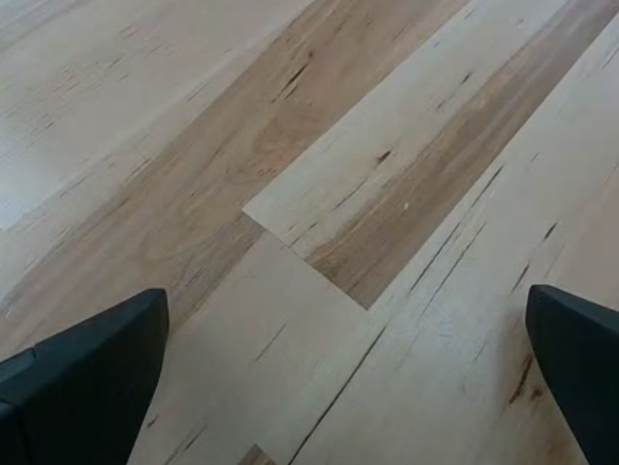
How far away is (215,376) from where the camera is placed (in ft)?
0.364

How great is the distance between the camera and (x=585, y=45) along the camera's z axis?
16.5 centimetres

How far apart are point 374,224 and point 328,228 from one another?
13 millimetres

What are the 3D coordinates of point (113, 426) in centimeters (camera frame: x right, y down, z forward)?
(-3.5, 3.5, 8.2)

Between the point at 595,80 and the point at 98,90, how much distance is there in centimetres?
16.7

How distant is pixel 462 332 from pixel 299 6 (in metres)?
0.131

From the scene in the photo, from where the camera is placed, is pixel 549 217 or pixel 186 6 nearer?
pixel 549 217

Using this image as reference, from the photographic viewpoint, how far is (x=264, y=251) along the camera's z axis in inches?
4.97

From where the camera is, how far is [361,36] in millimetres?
166

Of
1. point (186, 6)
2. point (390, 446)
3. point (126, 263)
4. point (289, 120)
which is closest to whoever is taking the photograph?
point (390, 446)

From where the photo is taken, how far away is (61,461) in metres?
0.068

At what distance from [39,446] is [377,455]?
68mm

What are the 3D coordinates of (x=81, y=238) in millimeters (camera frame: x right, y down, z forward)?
(-63, 2, 128)

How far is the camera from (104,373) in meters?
0.079

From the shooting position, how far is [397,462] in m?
0.102

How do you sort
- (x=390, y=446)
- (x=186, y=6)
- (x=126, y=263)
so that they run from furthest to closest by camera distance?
(x=186, y=6) → (x=126, y=263) → (x=390, y=446)

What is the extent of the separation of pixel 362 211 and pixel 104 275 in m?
0.072

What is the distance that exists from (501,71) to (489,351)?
97 millimetres

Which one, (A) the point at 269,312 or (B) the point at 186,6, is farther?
(B) the point at 186,6

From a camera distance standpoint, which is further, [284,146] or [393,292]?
[284,146]

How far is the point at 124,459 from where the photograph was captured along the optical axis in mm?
87

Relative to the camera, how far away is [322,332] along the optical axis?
0.380ft

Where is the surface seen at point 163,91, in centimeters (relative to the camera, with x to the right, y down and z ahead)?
(-4.8, -4.7, 15.4)
